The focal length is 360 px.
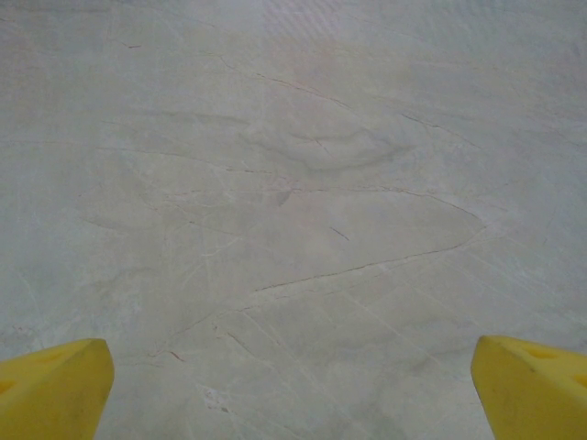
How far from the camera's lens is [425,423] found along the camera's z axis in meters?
0.128

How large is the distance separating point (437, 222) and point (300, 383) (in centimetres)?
10.3

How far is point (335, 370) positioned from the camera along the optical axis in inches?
5.40

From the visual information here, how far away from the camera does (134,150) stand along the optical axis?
0.661 feet

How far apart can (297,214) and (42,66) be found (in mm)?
213

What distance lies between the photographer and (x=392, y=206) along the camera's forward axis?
185mm

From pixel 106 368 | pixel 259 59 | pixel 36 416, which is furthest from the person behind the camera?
pixel 259 59

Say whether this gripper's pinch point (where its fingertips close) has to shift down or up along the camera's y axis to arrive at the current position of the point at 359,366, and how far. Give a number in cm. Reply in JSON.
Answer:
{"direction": "down", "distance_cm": 2.1}

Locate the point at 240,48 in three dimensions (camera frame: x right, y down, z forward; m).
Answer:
(-0.036, -0.130, 0.268)

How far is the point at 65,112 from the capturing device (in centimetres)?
21.9

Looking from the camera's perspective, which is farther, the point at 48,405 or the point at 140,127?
the point at 140,127

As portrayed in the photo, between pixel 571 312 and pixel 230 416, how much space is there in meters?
0.149

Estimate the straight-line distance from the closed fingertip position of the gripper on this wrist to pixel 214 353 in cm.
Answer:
5.7

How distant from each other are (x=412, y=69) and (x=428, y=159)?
0.093 meters

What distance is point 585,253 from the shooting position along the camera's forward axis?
6.80 inches

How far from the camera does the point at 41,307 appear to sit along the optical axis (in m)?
0.147

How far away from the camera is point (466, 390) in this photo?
0.442 feet

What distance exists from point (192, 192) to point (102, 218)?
45 mm

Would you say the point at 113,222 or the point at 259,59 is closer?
the point at 113,222

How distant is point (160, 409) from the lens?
0.127 meters

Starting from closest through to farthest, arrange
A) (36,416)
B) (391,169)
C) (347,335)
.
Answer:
(36,416) → (347,335) → (391,169)

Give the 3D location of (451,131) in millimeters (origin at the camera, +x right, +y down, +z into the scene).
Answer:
(101, -55, 221)

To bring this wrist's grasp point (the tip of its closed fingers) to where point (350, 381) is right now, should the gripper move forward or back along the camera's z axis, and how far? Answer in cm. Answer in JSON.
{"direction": "forward", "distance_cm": 4.2}

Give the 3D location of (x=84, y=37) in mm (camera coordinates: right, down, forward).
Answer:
(-155, -140, 271)

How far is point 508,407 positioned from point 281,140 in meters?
0.167

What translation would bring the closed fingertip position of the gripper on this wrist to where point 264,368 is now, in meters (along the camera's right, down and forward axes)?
(-0.010, 0.021, 0.044)

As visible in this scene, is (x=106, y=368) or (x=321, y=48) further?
(x=321, y=48)
